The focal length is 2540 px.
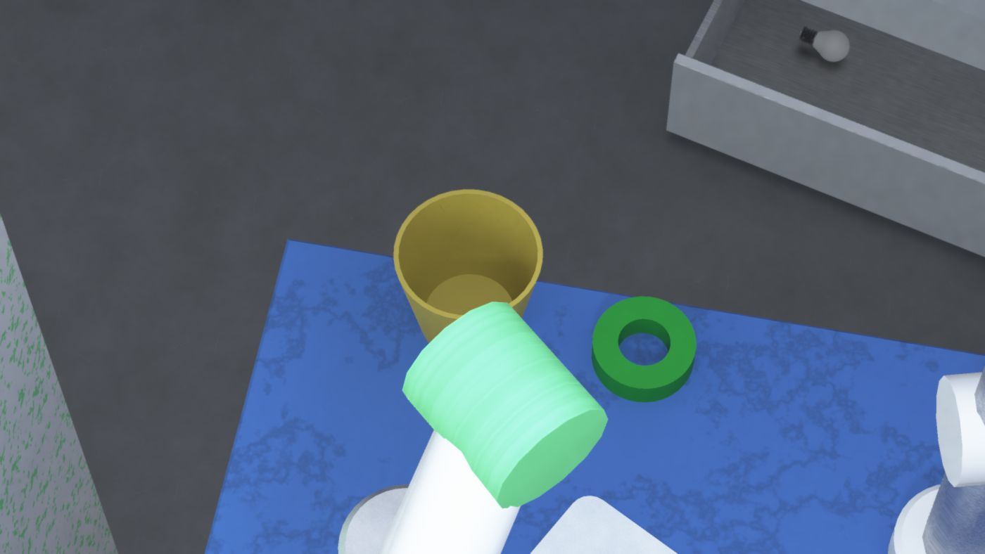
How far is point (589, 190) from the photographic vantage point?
261.4 cm

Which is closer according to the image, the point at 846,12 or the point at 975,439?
the point at 975,439

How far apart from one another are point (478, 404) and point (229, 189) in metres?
1.561

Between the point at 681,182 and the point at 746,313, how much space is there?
164mm

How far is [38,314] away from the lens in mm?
2547

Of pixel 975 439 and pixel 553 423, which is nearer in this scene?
pixel 553 423

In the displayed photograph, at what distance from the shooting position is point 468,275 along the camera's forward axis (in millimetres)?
1588

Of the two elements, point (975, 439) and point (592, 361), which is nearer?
point (975, 439)

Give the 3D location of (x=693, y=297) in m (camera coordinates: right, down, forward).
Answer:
(0.202, 0.020, 2.554)

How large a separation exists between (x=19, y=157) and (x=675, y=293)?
69.3 centimetres

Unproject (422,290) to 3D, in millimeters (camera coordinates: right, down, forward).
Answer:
(-43, 8, 1568)

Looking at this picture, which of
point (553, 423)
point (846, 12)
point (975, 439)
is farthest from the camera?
point (846, 12)

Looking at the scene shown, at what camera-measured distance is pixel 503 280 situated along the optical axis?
1579mm

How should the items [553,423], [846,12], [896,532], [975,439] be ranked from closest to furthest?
[553,423], [975,439], [896,532], [846,12]

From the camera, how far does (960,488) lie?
1.372 meters

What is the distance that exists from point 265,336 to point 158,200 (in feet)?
3.489

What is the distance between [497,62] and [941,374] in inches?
47.15

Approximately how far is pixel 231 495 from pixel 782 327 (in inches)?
13.93

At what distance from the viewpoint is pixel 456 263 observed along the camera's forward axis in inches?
62.13

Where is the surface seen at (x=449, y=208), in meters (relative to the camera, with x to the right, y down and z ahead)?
(-0.026, -0.041, 1.535)

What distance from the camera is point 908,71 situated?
266.9 centimetres

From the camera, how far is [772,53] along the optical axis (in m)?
2.680

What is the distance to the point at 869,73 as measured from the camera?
8.752 ft
